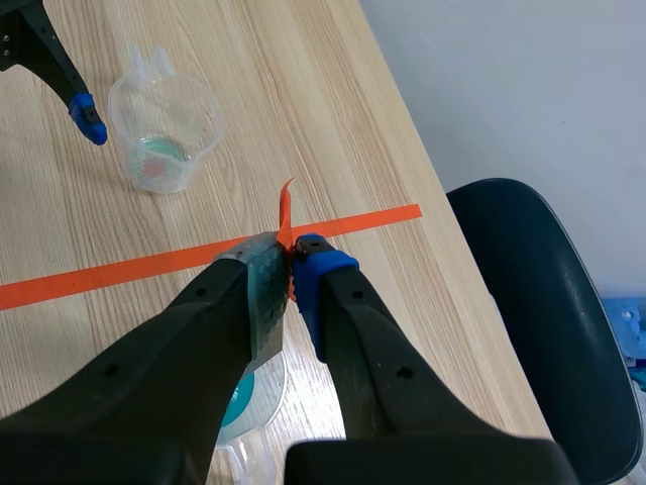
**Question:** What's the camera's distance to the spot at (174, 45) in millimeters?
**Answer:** ~466 mm

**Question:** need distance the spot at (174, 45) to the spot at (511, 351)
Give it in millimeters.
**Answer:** ~584 mm

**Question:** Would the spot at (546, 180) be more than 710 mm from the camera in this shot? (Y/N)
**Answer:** Y

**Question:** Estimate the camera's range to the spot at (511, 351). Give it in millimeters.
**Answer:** ~538 mm

